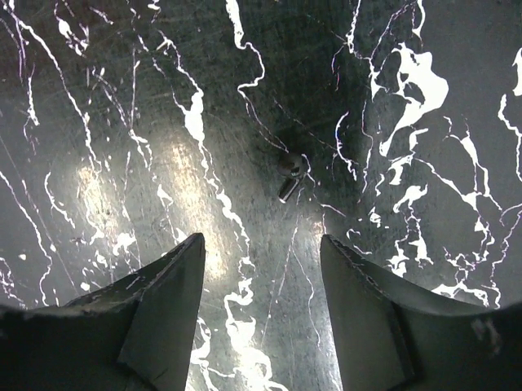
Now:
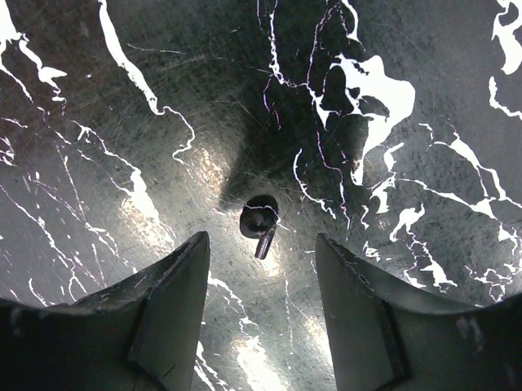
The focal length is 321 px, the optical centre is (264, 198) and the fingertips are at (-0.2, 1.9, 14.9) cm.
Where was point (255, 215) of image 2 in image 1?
[293, 157]
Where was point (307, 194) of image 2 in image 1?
[340, 152]
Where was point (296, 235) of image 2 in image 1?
[319, 187]
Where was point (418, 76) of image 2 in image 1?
[453, 77]
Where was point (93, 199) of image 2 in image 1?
[147, 109]
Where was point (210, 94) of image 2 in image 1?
[289, 44]
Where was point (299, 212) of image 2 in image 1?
[328, 167]
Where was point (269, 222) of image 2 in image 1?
[304, 166]
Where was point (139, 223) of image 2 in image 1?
[183, 142]
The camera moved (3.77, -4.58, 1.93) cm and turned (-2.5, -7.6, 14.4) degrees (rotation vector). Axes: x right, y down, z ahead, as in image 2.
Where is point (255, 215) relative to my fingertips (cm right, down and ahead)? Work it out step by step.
Match in image 1: (293, 157)
Lens distortion: small
Without the rotation = (293, 157) rotated by (2.5, 7.6, -14.4) degrees = (323, 130)
Parallax in y = 130 - 215 = -85 px
Pixels from centre = 130 - 198 = -68 px
Depth = (focal length * move down - pixels from centre * move ahead) / parallax = (321 * (-4.58) - (-68) * 1.93) / (-85) = (-1470.18 - (-131.24)) / (-85) = -1338.94 / (-85) = 15.8 cm
Right of the camera = (x - centre x) * depth / focal length = (255 - 264) * 15.8 / 321 = -0.4 cm
Down from the camera = (y - centre y) * depth / focal length = (215 - 198) * 15.8 / 321 = 0.8 cm
From the fingertips = (right, down, depth) - fingertips = (-0.4, 0.8, 15.8) - (-0.2, 1.9, 14.9) = (-0.2, -1.1, 0.9) cm
Between the fingers? maybe
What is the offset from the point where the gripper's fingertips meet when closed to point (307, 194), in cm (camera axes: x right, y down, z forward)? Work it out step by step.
Match in image 1: (340, 152)
Lens distortion: small
Without the rotation = (340, 152) rotated by (2.5, 7.6, -14.4) degrees = (371, 112)
Parallax in y = 112 - 194 = -82 px
Pixels from centre = 112 - 198 = -86 px
Depth = (focal length * move down - pixels from centre * move ahead) / parallax = (321 * (-4.58) - (-86) * 1.93) / (-82) = (-1470.18 - (-165.98)) / (-82) = -1304.2 / (-82) = 15.9 cm
Right of the camera = (x - centre x) * depth / focal length = (307 - 264) * 15.9 / 321 = 2.1 cm
Down from the camera = (y - centre y) * depth / focal length = (194 - 198) * 15.9 / 321 = -0.2 cm
From the fingertips = (right, down, depth) - fingertips = (2.1, -0.2, 15.9) - (-0.2, 1.9, 14.9) = (2.3, -2.1, 1.0) cm
Between the fingers? no
